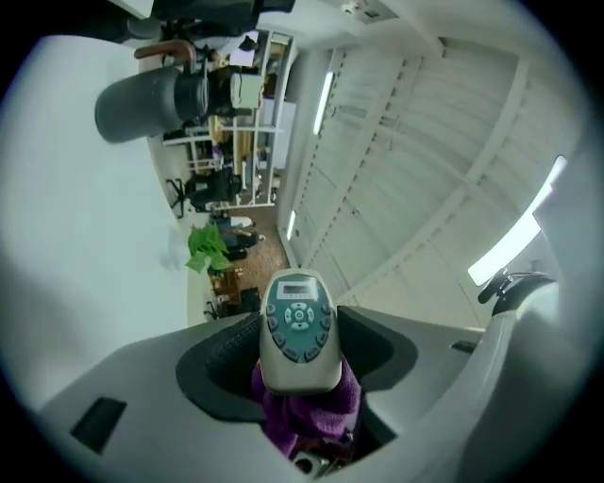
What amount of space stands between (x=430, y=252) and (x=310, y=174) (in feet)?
10.91

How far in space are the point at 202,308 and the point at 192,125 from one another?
9.796 ft

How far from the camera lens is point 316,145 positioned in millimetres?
3171

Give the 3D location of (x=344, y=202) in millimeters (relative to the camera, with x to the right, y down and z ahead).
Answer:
(891, -711, 2685)

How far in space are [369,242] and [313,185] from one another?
7.164 feet

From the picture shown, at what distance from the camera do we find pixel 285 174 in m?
4.21

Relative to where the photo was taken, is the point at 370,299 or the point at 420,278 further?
the point at 370,299

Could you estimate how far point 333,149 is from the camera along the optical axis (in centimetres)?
267.8

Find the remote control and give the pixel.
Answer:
(300, 331)

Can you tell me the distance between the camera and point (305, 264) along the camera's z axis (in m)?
4.54

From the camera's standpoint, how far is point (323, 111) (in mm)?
1993

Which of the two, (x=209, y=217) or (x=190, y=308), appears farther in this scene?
(x=209, y=217)

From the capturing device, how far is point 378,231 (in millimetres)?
2056

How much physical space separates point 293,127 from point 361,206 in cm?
274.1

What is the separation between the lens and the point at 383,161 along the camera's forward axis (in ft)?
5.71

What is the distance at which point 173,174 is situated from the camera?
5.408 feet

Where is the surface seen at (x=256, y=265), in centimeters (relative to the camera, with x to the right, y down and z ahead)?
(-143.1, 89.9, 456.2)
